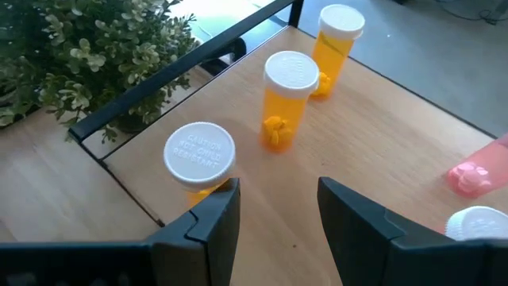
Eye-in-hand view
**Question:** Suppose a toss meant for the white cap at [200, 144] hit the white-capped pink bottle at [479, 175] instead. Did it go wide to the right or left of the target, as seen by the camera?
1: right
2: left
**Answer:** 1

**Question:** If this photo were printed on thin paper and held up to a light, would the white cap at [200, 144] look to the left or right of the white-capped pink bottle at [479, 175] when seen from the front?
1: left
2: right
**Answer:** 1

